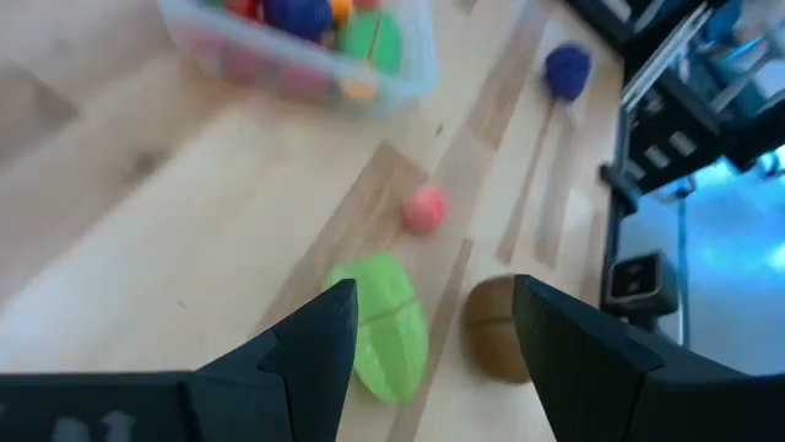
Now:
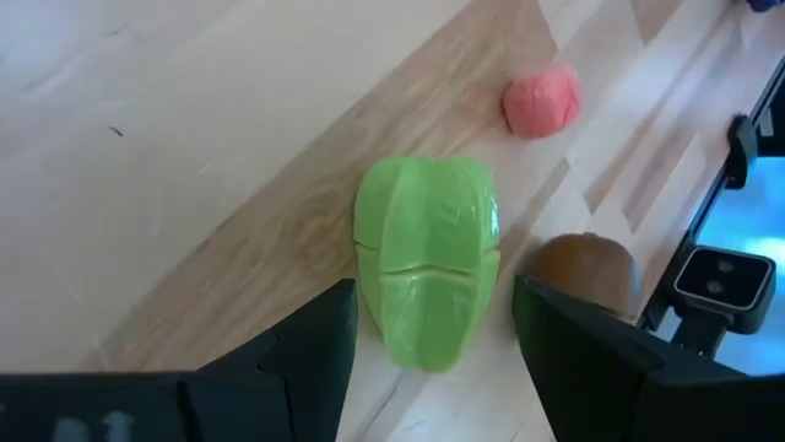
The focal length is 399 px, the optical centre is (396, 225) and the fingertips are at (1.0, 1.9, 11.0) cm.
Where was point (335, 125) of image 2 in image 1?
[299, 264]
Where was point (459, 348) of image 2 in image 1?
[411, 365]
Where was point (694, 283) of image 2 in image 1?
[621, 290]
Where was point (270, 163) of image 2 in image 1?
[266, 295]
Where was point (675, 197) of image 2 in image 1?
[577, 236]
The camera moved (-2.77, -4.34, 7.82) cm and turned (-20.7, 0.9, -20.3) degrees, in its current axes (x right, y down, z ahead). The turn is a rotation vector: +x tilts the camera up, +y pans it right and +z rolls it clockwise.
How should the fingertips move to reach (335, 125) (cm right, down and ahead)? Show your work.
Same point in image 1: (299, 264)
Lens distortion: small
Without the rotation = (299, 264) rotated by (20.7, -0.9, 20.3) degrees = (306, 80)
Parallax in y = 80 - 125 = -45 px
Pixels from centre = 80 - 225 = -145 px
Depth = (focal length * move down - pixels from centre * move ahead) / parallax = (399 * (-4.34) - (-145) * 7.82) / (-45) = (-1731.66 - (-1133.9)) / (-45) = -597.76 / (-45) = 13.3 cm
Right of the camera = (x - centre x) * depth / focal length = (335 - 396) * 13.3 / 399 = -2.0 cm
Down from the camera = (y - centre y) * depth / focal length = (125 - 225) * 13.3 / 399 = -3.3 cm
Offset = (right, down, depth) - fingertips = (-2.0, -3.3, 13.3) - (1.0, 1.9, 11.0) = (-3.0, -5.2, 2.3) cm
Between the fingers? no
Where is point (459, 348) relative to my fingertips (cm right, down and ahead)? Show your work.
Same point in image 1: (411, 365)
Lens distortion: small
Without the rotation = (411, 365) rotated by (20.7, -0.9, 20.3) degrees = (382, 214)
Parallax in y = 214 - 348 = -134 px
Pixels from centre = 214 - 225 = -11 px
Depth = (focal length * move down - pixels from centre * move ahead) / parallax = (399 * (-4.34) - (-11) * 7.82) / (-134) = (-1731.66 - (-86.02)) / (-134) = -1645.64 / (-134) = 12.3 cm
Right of the camera = (x - centre x) * depth / focal length = (459 - 396) * 12.3 / 399 = 1.9 cm
Down from the camera = (y - centre y) * depth / focal length = (348 - 225) * 12.3 / 399 = 3.8 cm
Offset = (right, down, depth) - fingertips = (1.9, 3.8, 12.3) - (1.0, 1.9, 11.0) = (0.9, 1.9, 1.3) cm
Between the fingers? no
